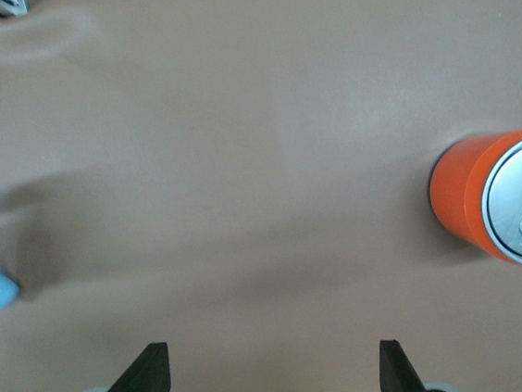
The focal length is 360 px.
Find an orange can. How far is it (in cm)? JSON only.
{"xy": [509, 191], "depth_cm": 42.0}
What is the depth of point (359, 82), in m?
0.604
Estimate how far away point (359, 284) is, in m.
0.666
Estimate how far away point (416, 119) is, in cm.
60.6
